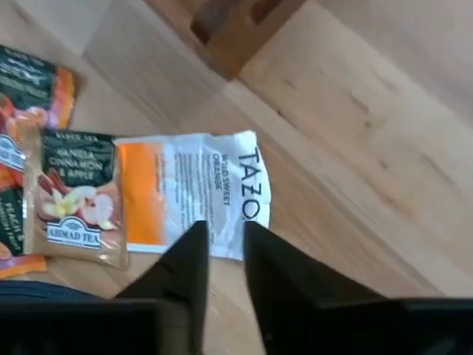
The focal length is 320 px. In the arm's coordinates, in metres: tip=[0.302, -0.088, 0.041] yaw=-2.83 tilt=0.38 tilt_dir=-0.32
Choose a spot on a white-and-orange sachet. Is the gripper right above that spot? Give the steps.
White-and-orange sachet: pixel (191, 195)
Where the gripper would land: (248, 206)
Gap right in the image: about -0.028 m
Gap up in the image: about 0.004 m
Image right, in the arm's axes = (cos(yaw), sin(yaw)) = (cos(-2.83), sin(-2.83)) = (-0.952, -0.307)
Image up, in the arm's axes = (-sin(yaw), cos(yaw)) = (0.307, -0.952)
Move = gap right * image right + gap up * image up = -0.028 * (-0.952, -0.307) + 0.004 * (0.307, -0.952) = (0.028, 0.005) m
New position = tip + move = (0.302, -0.088) + (0.028, 0.005) = (0.330, -0.083) m
Length of the move = sqrt(0.028^2 + 0.005^2) = 0.028 m
Lined up (within 0.02 m)? 0.028 >= 0.02, so no
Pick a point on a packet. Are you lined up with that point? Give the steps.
Packet: pixel (73, 197)
Where the gripper would land: (248, 206)
Gap right in the image: about -0.095 m
Gap up in the image: about -0.001 m
Image right, in the arm's axes = (cos(yaw), sin(yaw)) = (cos(-2.83), sin(-2.83)) = (-0.952, -0.307)
Image up, in the arm's axes = (-sin(yaw), cos(yaw)) = (0.307, -0.952)
Move = gap right * image right + gap up * image up = -0.095 * (-0.952, -0.307) + (-0.001) * (0.307, -0.952) = (0.090, 0.030) m
New position = tip + move = (0.302, -0.088) + (0.090, 0.030) = (0.392, -0.058) m
Length of the move = sqrt(0.090^2 + 0.030^2) = 0.095 m
Lined up (within 0.02 m)? 0.095 >= 0.02, so no
